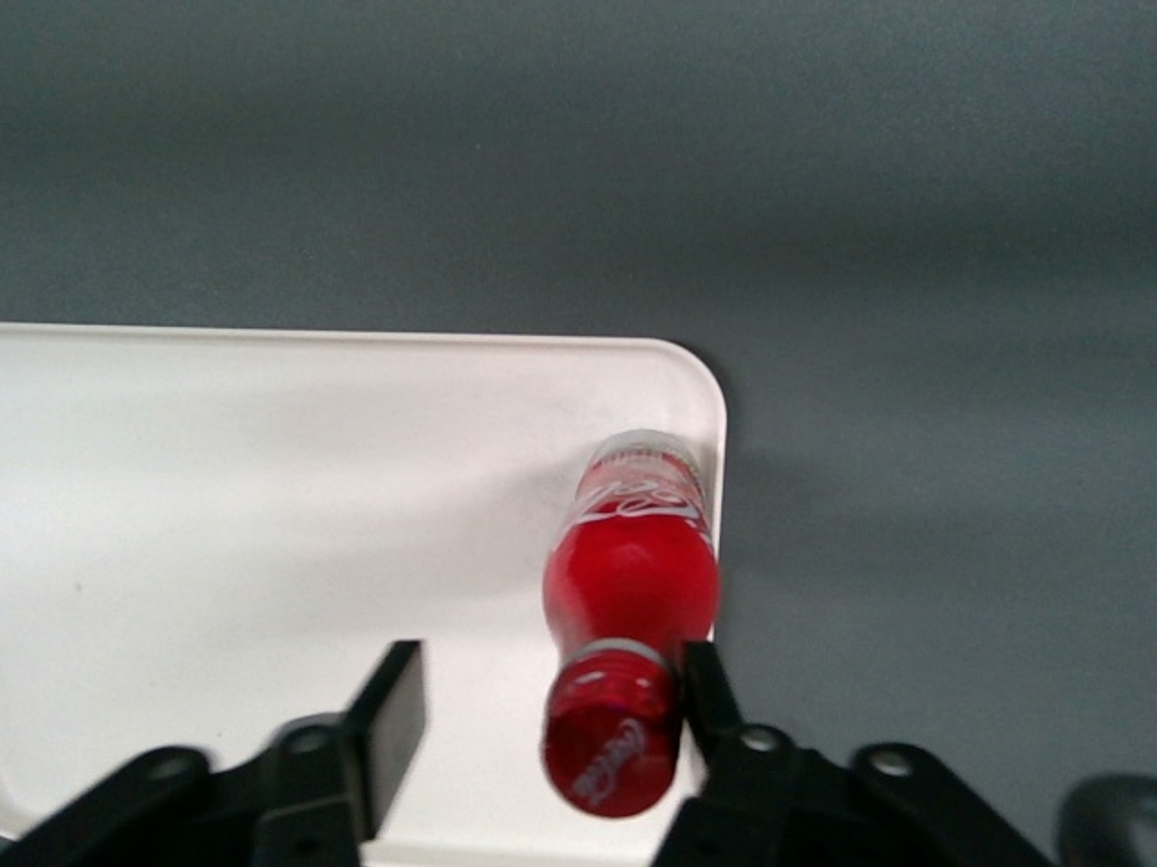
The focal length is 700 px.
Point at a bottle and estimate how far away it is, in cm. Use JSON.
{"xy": [633, 573], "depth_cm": 17.6}
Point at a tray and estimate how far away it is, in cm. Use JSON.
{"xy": [243, 510], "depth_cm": 32.5}
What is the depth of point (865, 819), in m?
0.093
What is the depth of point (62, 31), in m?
0.287
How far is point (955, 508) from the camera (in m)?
0.304
